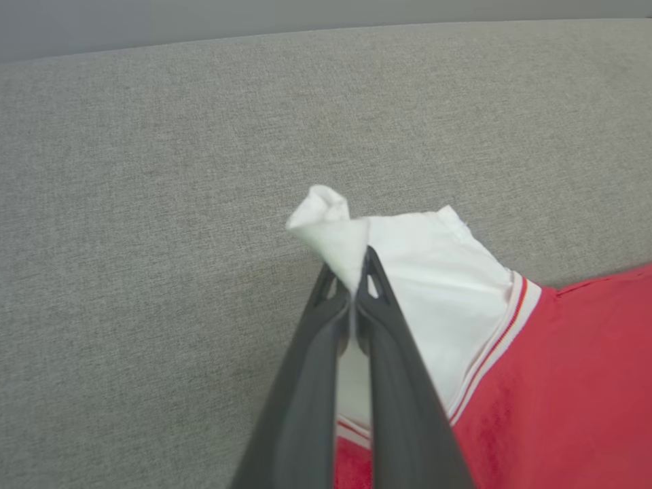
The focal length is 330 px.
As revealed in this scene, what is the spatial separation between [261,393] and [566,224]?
0.732 ft

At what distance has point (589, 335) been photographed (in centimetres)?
19.9

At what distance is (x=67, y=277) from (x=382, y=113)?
212 millimetres

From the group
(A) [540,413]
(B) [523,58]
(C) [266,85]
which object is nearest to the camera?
(A) [540,413]

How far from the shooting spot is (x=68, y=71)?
0.705 feet

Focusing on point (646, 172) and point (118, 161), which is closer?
point (118, 161)

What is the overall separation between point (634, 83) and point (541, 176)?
176 mm

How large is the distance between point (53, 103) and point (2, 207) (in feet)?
0.237

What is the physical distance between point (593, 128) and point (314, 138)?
0.749 ft

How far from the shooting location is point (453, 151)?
0.223 metres

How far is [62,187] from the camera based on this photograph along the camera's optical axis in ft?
0.611

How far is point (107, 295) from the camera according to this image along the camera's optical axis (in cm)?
17.3

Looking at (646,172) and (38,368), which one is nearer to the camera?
(38,368)

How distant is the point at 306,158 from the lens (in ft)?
0.681

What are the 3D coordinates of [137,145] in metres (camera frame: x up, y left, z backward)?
(0.060, 0.113, -0.198)

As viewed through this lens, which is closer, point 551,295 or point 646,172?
point 551,295

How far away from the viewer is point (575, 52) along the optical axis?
0.938ft

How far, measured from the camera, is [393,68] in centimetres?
24.5

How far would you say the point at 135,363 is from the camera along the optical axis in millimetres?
166

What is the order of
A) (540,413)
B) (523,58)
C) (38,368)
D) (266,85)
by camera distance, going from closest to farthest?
(38,368) → (540,413) → (266,85) → (523,58)

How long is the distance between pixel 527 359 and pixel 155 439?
0.201 meters

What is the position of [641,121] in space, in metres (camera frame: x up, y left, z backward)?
(0.107, -0.274, -0.263)

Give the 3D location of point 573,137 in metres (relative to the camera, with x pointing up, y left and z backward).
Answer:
(0.084, -0.193, -0.243)
